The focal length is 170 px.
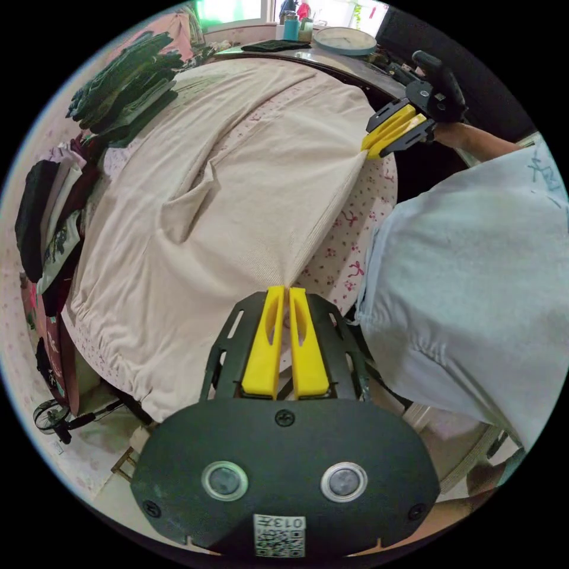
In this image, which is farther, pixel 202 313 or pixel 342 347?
pixel 202 313

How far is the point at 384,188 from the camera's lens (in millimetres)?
219

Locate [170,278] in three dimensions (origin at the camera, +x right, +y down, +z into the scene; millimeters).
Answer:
(-168, -16, 206)

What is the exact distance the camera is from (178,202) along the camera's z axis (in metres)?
0.183

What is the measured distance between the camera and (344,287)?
220 millimetres

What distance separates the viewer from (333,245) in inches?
8.60

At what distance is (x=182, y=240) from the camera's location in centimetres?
20.6

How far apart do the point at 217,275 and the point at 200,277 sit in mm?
25

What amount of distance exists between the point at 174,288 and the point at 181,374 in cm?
13.7

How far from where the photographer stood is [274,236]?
0.206 metres

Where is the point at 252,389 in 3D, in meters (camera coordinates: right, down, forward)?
(-0.014, 0.041, 0.060)

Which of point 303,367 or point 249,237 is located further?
point 249,237

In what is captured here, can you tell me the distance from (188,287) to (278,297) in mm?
161

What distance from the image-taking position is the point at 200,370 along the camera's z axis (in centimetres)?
21.2

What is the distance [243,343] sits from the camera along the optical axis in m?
0.078

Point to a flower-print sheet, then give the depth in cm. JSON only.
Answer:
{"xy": [349, 248], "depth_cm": 22.0}

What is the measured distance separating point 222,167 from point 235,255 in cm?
15.2
